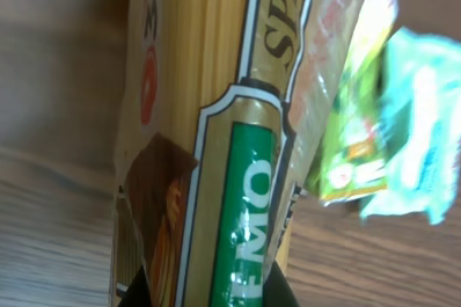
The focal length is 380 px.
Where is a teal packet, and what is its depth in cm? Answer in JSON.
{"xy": [432, 67], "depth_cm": 24.5}
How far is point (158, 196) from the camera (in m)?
0.068
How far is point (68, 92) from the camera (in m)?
0.210
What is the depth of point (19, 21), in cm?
19.7
